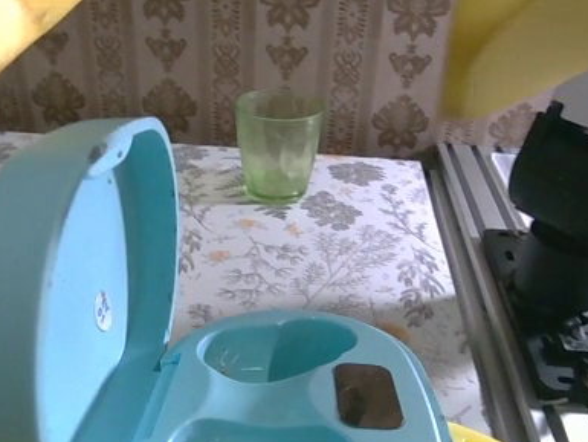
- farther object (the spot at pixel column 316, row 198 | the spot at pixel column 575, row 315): the spot at pixel column 316, row 198
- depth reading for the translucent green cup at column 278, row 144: 545 mm
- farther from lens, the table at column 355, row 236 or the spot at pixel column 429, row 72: the spot at pixel column 429, row 72
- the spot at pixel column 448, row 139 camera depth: 729 mm
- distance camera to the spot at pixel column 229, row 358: 94 mm
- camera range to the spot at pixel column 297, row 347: 99 mm
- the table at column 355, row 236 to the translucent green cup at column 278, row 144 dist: 108 mm
